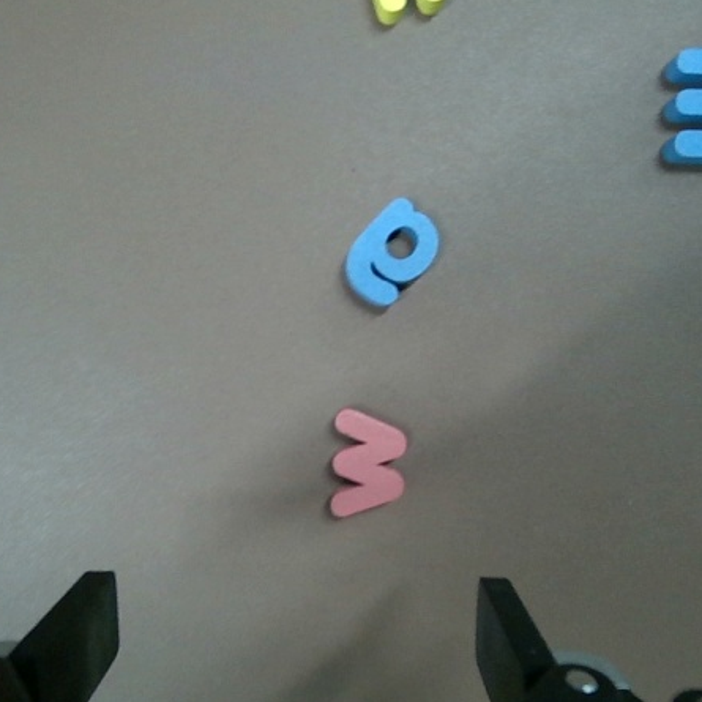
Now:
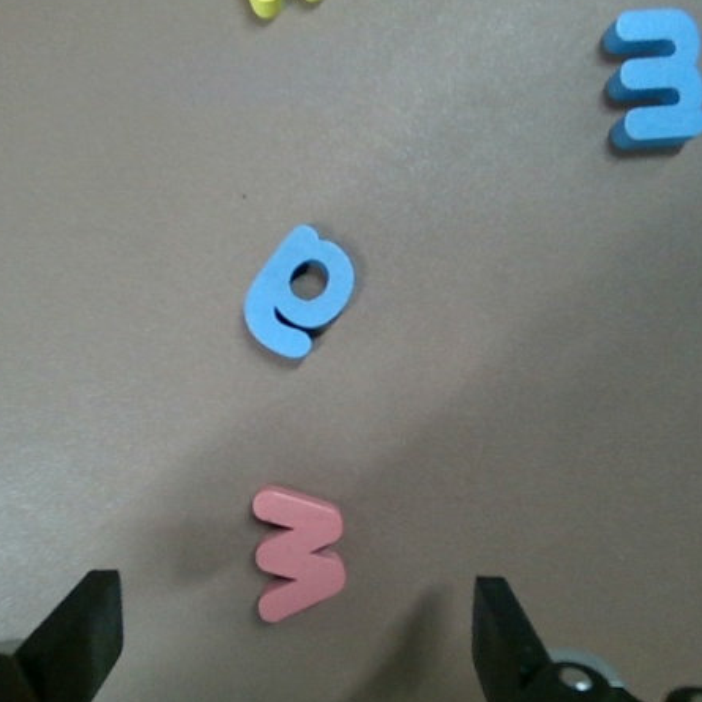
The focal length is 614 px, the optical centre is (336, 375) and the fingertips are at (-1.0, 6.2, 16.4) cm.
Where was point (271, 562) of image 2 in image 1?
[344, 468]
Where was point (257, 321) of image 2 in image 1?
[356, 271]
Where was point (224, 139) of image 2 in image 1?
[342, 121]
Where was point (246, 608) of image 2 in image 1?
[320, 504]
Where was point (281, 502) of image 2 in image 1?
[358, 420]
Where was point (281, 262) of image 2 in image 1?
[380, 226]
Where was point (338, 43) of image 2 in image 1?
[444, 51]
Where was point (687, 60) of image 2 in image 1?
out of view
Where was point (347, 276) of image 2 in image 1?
[433, 243]
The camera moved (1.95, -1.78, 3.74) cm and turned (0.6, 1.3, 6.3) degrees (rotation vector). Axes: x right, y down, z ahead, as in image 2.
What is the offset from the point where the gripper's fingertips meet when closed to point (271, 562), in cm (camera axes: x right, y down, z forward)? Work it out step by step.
Match in image 1: (344, 468)
Lens distortion: small
With the camera's turn undone = (344, 468) rotated by (-0.6, -1.3, -6.3) degrees = (341, 474)
Disparity in y = 474 − 562 = -88 px
Pixels from centre = 474 − 375 = 99 px
Depth = (focal length × move down − pixels from centre × move ahead) / disparity = (614 × (-1.78) − 99 × 3.74) / (-88) = (-1092.92 − 370.26) / (-88) = -1463.18 / (-88) = 16.6 cm
Right of the camera = (x − centre x) × depth / focal length = (271 − 336) × 16.6 / 614 = -1.8 cm
Down from the camera = (y − centre y) × depth / focal length = (562 − 375) × 16.6 / 614 = 5.1 cm
Offset = (right, down, depth) − fingertips = (-1.8, 5.1, 16.6) − (-1.0, 6.2, 16.4) = (-0.8, -1.1, 0.2) cm
If I closed now, would that point be between the fingertips? maybe
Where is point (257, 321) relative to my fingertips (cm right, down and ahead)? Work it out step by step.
Match in image 1: (356, 271)
Lens distortion: small
With the camera's turn undone = (356, 271) rotated by (-0.6, -1.3, -6.3) degrees = (331, 277)
Disparity in x = 331 − 257 = 74 px
Pixels from centre = 331 − 336 = -5 px
Depth = (focal length × move right − pixels from centre × move ahead) / disparity = (614 × 1.95 − (-5) × 3.74) / 74 = (1197.3 − (-18.7)) / 74 = 1216 / 74 = 16.4 cm
Right of the camera = (x − centre x) × depth / focal length = (257 − 336) × 16.4 / 614 = -2.1 cm
Down from the camera = (y − centre y) × depth / focal length = (321 − 375) × 16.4 / 614 = -1.4 cm
Offset = (right, down, depth) − fingertips = (-2.1, -1.4, 16.4) − (-1.0, 6.2, 16.4) = (-1.1, -7.6, 0.0) cm
If I closed now, would that point be between the fingertips? no
